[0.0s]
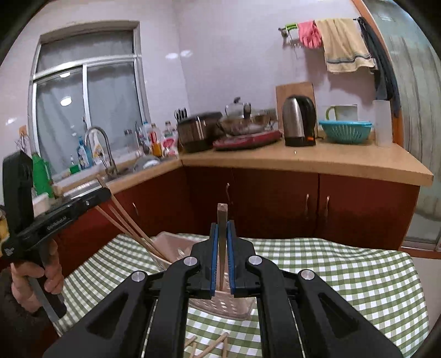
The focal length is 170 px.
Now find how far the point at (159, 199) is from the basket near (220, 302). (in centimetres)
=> 72.2 cm
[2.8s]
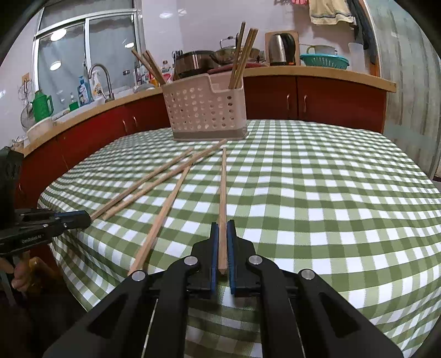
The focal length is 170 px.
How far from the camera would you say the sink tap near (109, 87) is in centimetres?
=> 89.9 cm
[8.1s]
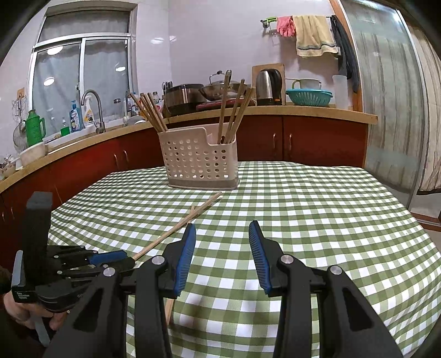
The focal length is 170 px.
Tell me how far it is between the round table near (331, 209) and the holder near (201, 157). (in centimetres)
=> 28.6 cm
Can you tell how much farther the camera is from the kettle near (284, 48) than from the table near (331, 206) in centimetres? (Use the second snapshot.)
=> 45.7 cm
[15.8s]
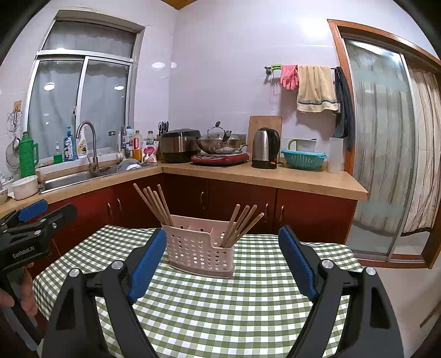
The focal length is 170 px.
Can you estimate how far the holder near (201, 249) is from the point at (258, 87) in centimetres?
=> 125.7 cm
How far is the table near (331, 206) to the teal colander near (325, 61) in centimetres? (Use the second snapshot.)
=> 87.6 cm
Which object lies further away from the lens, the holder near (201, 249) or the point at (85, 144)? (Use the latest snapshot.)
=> the point at (85, 144)
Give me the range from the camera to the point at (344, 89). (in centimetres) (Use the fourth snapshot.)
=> 75.3 cm
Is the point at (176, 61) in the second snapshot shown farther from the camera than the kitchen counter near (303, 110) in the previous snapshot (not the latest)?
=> yes
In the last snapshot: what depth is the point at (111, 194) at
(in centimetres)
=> 74.6 cm
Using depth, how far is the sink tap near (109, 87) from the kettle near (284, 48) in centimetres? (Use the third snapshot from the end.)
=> 119.1 cm
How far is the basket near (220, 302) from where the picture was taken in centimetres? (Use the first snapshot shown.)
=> 23.1 cm
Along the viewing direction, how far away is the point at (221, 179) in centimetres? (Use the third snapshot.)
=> 37.9 cm
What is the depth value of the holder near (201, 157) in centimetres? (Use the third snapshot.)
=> 36.5 cm
